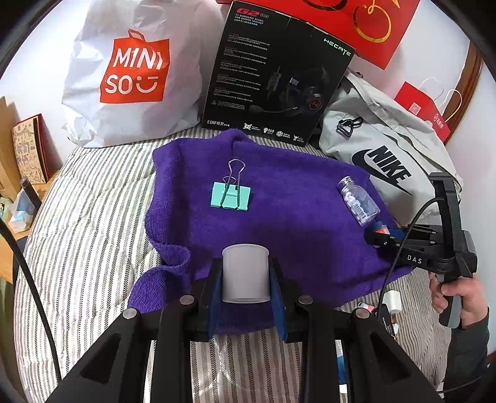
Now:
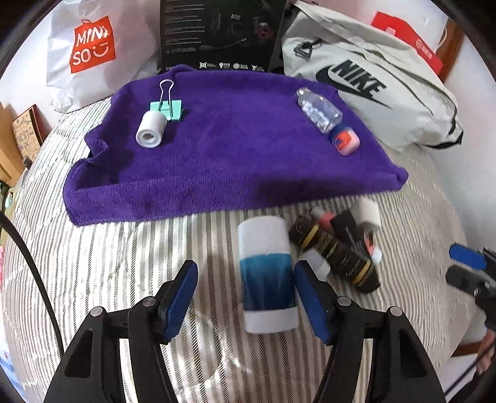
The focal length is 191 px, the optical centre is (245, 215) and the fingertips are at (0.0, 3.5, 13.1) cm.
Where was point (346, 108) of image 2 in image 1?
[378, 198]
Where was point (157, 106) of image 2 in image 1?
[223, 190]
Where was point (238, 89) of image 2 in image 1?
[291, 171]
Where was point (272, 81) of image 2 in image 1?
[321, 165]
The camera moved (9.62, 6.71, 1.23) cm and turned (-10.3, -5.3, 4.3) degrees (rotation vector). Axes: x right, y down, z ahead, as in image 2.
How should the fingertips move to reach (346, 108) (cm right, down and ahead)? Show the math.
Same point in image 1: (378, 198)
Lens distortion: too large to triangulate
Depth ≈ 22.6 cm
Right of the camera ≈ 15.3 cm
Down from the camera ≈ -16.2 cm
Offset = (right, down, depth) − fingertips = (15.3, -16.2, 22.6) − (0.0, 3.5, 13.1) = (15.3, -19.7, 9.5) cm
Between the fingers? no
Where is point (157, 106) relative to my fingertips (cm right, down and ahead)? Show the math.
Same point in image 1: (223, 190)
Lens distortion: too large to triangulate
Depth ≈ 18.3 cm
Right of the camera ≈ -10.5 cm
Down from the camera ≈ -13.0 cm
Offset = (right, down, depth) − fingertips = (-10.5, -13.0, 18.3) − (0.0, 3.5, 13.1) = (-10.5, -16.5, 5.2) cm
Between the fingers? no
